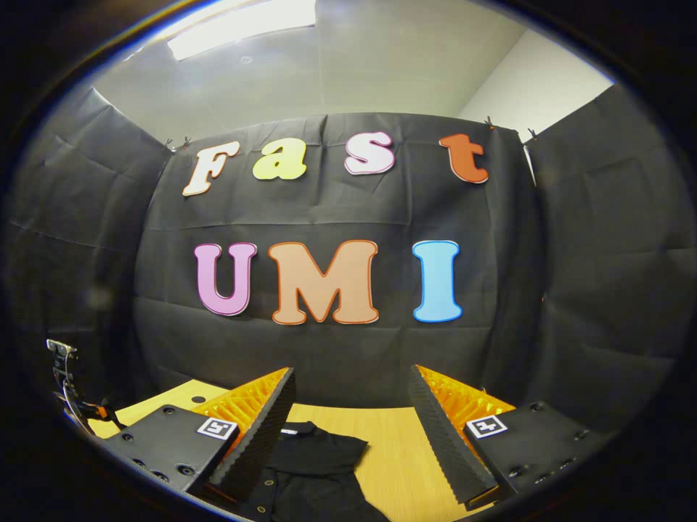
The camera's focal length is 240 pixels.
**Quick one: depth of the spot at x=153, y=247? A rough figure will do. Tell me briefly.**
Estimated at 79 cm.

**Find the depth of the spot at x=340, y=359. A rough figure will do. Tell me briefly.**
72 cm or so.

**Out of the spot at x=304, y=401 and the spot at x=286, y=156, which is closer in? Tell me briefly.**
the spot at x=304, y=401

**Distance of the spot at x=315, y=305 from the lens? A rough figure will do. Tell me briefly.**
The spot at x=315, y=305 sits about 75 cm away.

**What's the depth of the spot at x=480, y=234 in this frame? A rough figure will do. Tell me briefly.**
Approximately 76 cm.

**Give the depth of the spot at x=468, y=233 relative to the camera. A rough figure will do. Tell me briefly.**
Maybe 76 cm.

